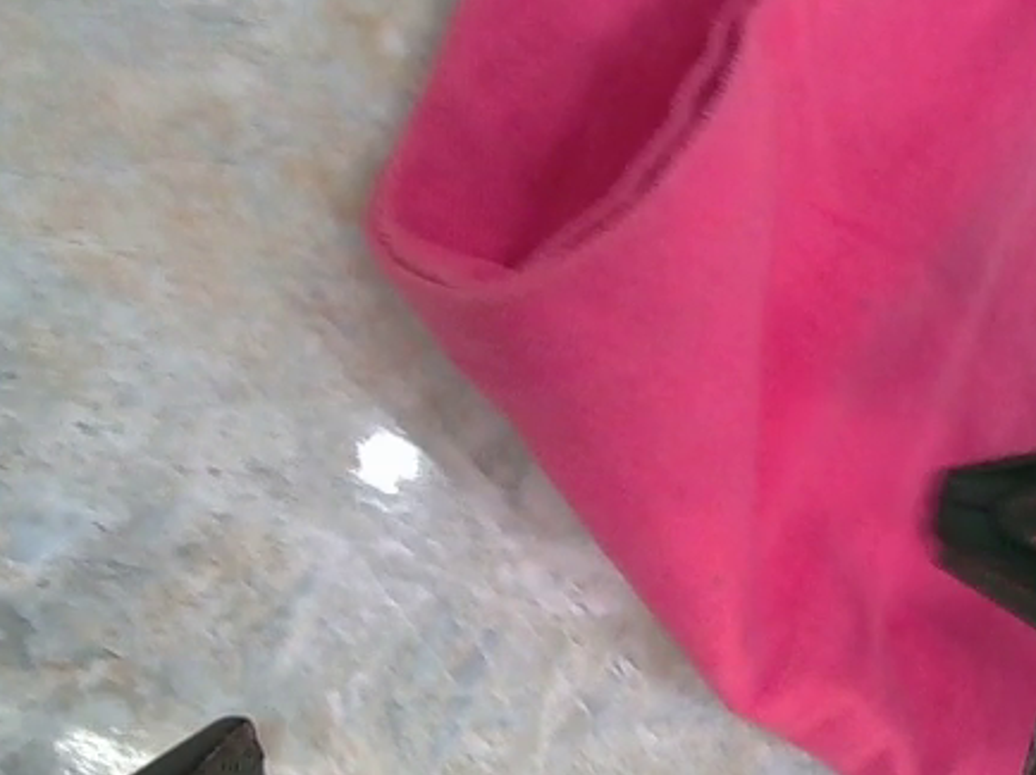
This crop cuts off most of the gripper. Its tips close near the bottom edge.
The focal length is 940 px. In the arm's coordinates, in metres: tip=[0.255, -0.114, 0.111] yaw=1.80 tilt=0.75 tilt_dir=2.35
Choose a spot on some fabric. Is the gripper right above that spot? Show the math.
Fabric: at (810, 187)
Spot straight below the gripper: (307, 577)
Error right in the picture ≈ 0.127 m
Error up in the picture ≈ 0.083 m
Picture right, in the arm's axes = (cos(yaw), sin(yaw)) = (cos(1.80), sin(1.80)) = (-0.227, 0.974)
Picture up, in the arm's axes = (-sin(yaw), cos(yaw)) = (-0.974, -0.227)
Move = error right × picture right + error up × picture up = 0.127 × (-0.227, 0.974) + 0.083 × (-0.974, -0.227) = (-0.110, 0.105) m
New position = tip + move = (0.255, -0.114) + (-0.110, 0.105) = (0.145, -0.009) m
Length of the move = √((-0.110)² + 0.105²) = 0.152 m
Lined up (within 0.02 m)? 0.152 ≥ 0.02, so no
